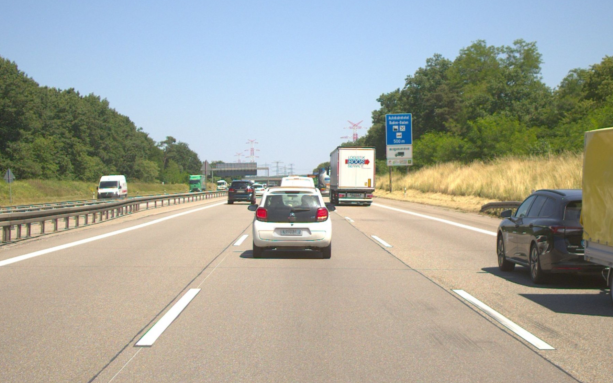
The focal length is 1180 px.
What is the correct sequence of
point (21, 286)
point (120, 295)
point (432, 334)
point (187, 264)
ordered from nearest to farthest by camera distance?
point (432, 334)
point (120, 295)
point (21, 286)
point (187, 264)

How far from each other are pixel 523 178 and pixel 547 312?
55.7 metres

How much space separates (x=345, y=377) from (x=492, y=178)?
69431 mm

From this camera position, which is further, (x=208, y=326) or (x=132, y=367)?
(x=208, y=326)

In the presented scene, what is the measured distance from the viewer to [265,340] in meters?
11.6

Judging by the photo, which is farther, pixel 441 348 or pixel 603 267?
pixel 603 267

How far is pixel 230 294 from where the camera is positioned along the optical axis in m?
16.2

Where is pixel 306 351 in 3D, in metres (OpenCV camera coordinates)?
(0.00, 1.46, 10.78)

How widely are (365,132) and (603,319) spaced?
65.6 m

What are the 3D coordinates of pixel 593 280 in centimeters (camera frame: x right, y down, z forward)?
(392, 120, 1606)

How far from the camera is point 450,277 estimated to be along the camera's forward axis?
64.1ft

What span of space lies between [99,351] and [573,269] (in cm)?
808

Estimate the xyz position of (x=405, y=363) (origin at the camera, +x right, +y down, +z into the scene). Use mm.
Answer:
(852, 1469, 10104)

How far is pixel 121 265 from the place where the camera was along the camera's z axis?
838 inches

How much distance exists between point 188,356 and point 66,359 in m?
1.07

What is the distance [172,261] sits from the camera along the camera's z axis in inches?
892

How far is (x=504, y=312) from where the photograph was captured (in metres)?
14.2

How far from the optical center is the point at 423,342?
37.9 feet

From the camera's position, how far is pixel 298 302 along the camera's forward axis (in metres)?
15.1

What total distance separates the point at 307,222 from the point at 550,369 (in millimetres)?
12498

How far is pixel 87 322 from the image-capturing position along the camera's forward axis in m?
12.9

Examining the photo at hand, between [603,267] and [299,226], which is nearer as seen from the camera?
[603,267]

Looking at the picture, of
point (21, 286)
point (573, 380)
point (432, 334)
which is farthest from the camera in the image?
point (21, 286)
